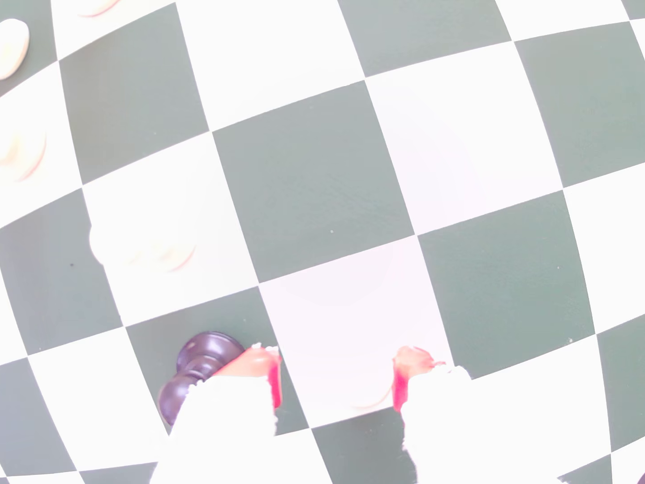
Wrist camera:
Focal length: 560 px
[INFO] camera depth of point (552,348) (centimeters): 12.3
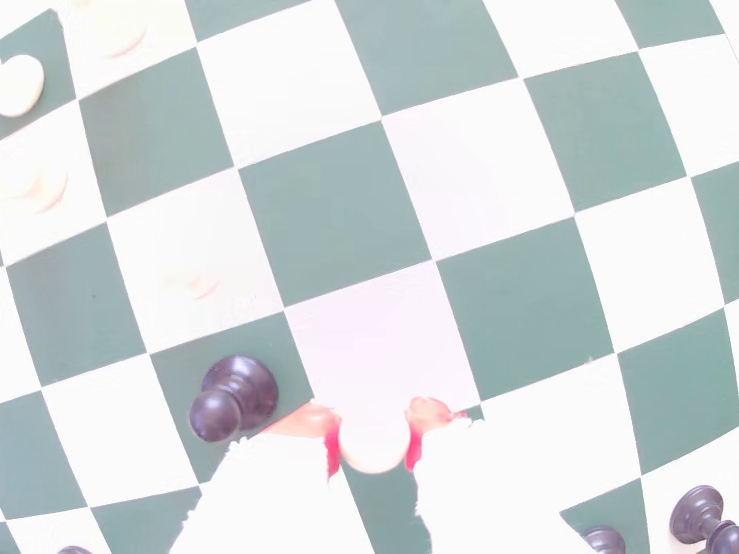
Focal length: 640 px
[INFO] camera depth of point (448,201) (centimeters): 15.0
